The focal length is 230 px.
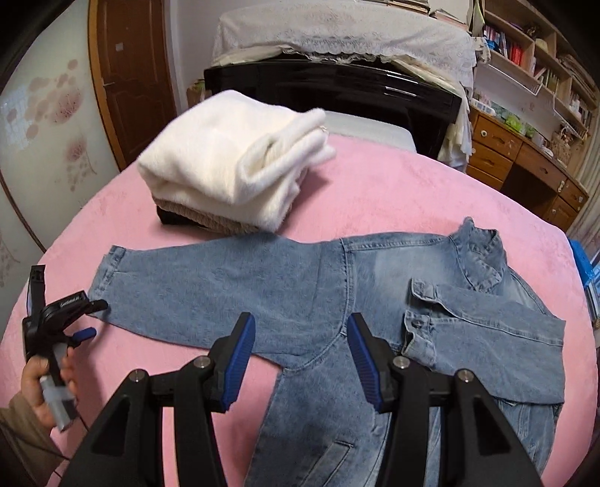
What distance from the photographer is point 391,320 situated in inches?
11.08

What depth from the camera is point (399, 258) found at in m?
0.34

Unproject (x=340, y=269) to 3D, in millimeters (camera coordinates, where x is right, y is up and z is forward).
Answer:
(58, -17, 334)

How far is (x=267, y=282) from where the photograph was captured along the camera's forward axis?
1.036 ft

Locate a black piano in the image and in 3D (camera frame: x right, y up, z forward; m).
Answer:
[336,89], at (0.190, 0.893, 0.968)

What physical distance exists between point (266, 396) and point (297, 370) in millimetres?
50

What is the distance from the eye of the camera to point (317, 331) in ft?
0.89

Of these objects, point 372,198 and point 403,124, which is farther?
point 403,124

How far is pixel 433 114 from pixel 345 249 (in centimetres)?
103.0

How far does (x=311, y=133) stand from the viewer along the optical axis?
1.112 ft

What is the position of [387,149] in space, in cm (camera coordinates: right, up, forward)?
(25.0, 31.4, 57.7)

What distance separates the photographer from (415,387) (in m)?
0.06

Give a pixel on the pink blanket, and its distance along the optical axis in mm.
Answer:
[375, 195], 447 mm

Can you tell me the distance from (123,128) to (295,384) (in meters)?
2.30

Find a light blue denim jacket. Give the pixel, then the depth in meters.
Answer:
[336,299], 0.302 meters

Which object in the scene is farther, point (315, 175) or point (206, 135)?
point (315, 175)

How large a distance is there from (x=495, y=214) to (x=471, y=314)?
0.37 meters

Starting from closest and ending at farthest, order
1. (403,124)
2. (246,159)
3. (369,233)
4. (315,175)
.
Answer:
(246,159) < (369,233) < (315,175) < (403,124)

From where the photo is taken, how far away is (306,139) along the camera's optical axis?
1.066 ft

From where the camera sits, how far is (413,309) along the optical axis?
0.29 m
